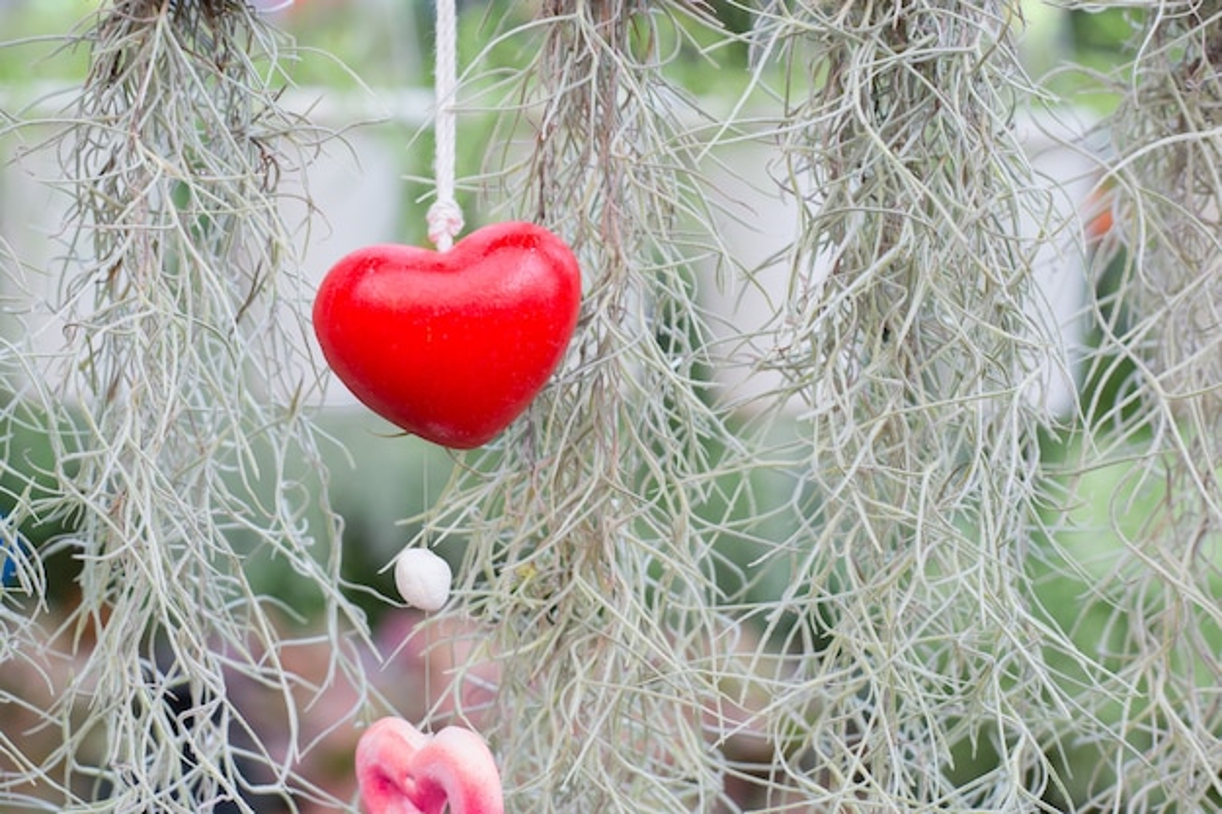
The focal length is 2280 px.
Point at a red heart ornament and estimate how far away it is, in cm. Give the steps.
Location: (451, 328)
Opposite edges: (325, 356), (580, 299)
Size in the image = sqrt((580 - 325)^2 + (356 - 299)^2) = 261 px
Physical size ≈ 6.8 cm
Distance from the camera = focal length * physical size / size in the image = 2280 * 6.8 / 261 = 59.4 cm
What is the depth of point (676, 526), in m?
0.636
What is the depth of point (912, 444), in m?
0.650
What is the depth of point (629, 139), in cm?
62.9
